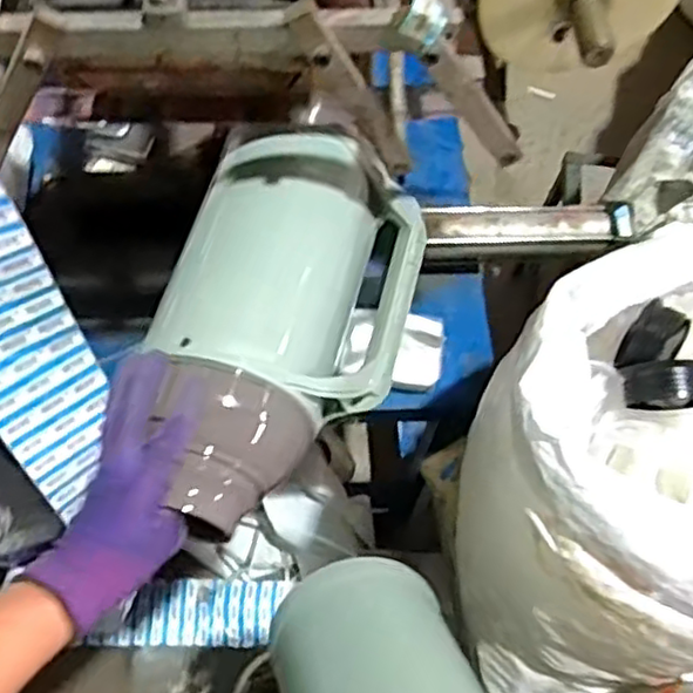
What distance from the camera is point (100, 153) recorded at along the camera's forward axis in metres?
1.07

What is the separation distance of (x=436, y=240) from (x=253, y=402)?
17.15 inches

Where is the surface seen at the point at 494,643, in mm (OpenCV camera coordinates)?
(157, 314, 808)

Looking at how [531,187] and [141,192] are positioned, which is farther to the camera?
[531,187]

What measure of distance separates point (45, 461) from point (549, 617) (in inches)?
19.76

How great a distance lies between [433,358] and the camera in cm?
89.7

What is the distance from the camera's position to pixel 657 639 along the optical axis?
24.51 inches

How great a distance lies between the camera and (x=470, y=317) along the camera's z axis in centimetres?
95.7

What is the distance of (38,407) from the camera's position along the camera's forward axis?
0.73m

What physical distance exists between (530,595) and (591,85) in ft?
5.30

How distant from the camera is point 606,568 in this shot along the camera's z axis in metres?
0.59

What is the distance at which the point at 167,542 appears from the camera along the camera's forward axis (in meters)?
0.54

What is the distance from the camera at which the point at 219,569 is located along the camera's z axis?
1.32m

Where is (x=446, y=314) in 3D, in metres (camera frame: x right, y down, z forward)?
(0.122, -0.039, 0.947)

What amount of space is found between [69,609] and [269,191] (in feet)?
1.17

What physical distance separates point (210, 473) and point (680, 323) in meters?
0.41

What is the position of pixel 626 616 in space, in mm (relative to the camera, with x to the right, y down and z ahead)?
(220, 212, 601)

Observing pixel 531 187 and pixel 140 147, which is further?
pixel 531 187

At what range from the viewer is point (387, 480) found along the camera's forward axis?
5.006 feet

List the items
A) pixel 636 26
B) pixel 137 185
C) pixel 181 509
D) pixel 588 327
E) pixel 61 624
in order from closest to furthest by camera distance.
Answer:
pixel 61 624 → pixel 181 509 → pixel 588 327 → pixel 137 185 → pixel 636 26

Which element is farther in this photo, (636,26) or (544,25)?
(636,26)

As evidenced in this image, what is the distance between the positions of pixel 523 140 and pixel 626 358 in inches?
57.20

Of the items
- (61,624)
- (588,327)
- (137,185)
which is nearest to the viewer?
(61,624)
